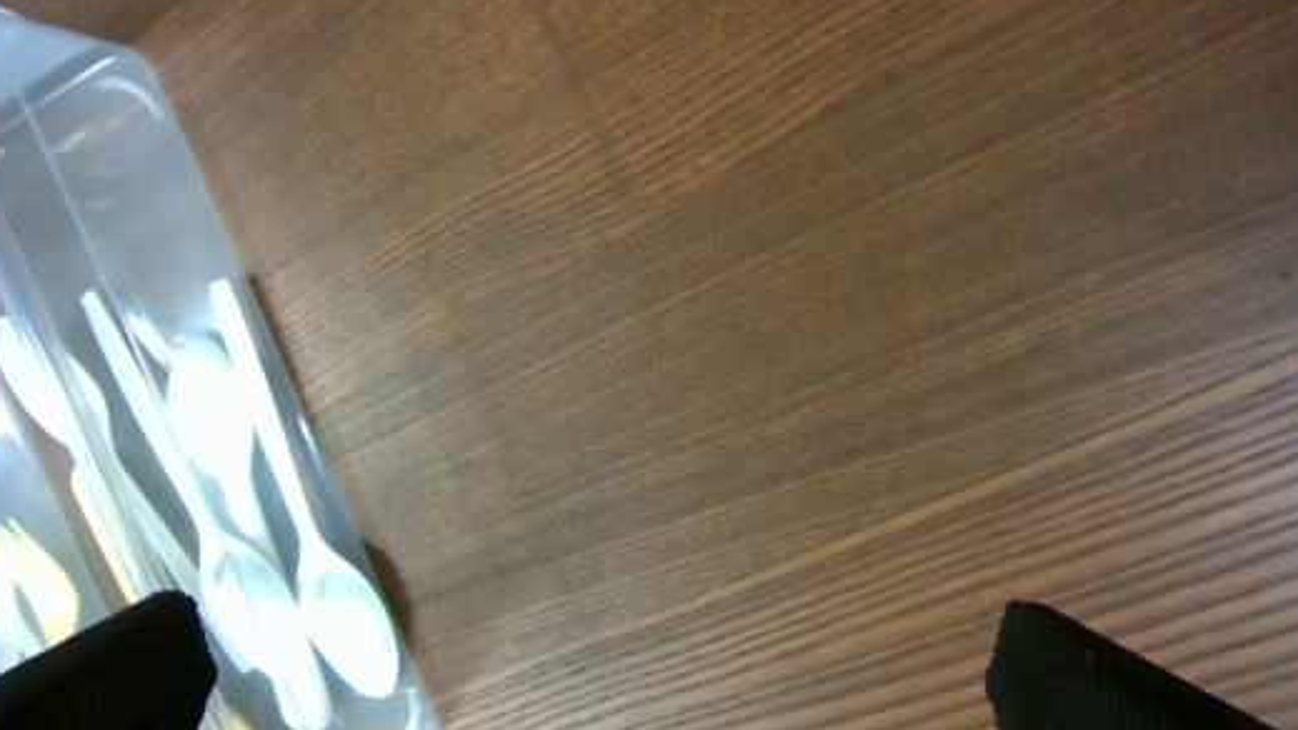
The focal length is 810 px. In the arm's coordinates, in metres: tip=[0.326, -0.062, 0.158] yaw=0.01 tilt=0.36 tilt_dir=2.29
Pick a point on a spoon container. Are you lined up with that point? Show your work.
Spoon container: at (183, 216)
Spot straight below the gripper: (727, 367)
Offset right in the picture ≈ -0.204 m
Offset up in the picture ≈ 0.046 m
Picture right, in the arm's axes = (cos(yaw), sin(yaw)) = (cos(0.01), sin(0.01)) = (1.000, 0.010)
Picture up, in the arm's axes = (-sin(yaw), cos(yaw)) = (-0.010, 1.000)
Move = offset right × picture right + offset up × picture up = -0.204 × (1.000, 0.010) + 0.046 × (-0.010, 1.000) = (-0.204, 0.044) m
Goal = tip + move = (0.326, -0.062) + (-0.204, 0.044) = (0.122, -0.018) m
Length of the move = √((-0.204)² + 0.044²) = 0.209 m
Lined up (within 0.02 m)? 0.209 ≥ 0.02, so no
